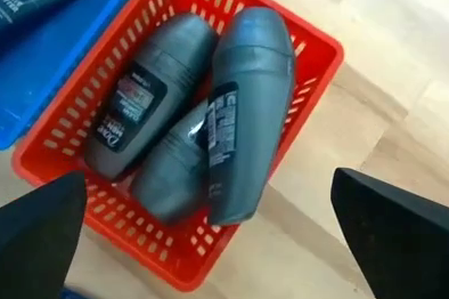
The distance separating the red basket seen at column 299, row 38 from the fingertips is 12.1 cm.
